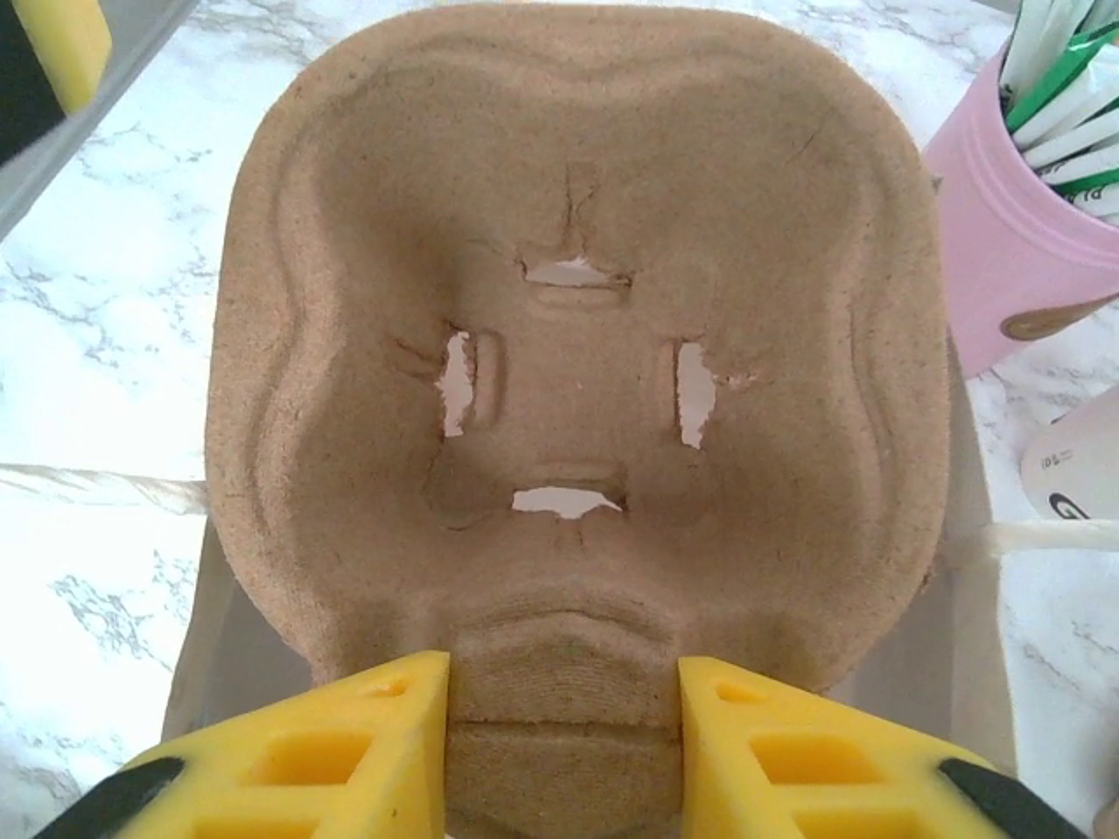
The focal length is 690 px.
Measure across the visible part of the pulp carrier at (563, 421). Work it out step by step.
True size ≈ 9.6 cm
Endpoints: (207, 417), (948, 427)
Size in the image = √((948 - 207)² + (427 - 417)²) = 741 px
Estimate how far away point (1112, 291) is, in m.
0.272
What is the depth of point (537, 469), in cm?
12.0
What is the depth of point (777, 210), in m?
0.103
